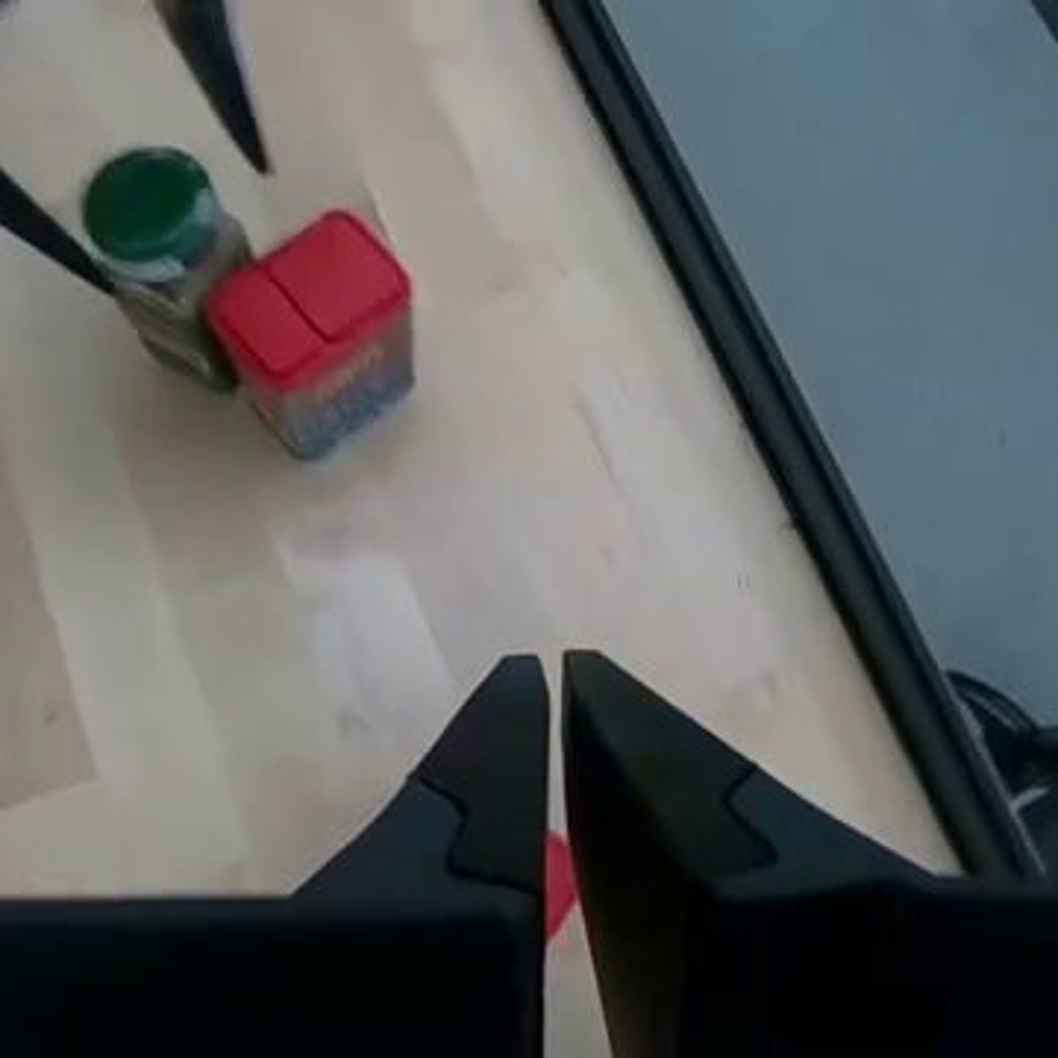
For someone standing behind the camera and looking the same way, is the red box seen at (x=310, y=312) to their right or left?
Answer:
Left.
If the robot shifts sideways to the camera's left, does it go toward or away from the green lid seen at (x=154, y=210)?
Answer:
Toward.
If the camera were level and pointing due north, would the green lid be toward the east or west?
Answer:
West.
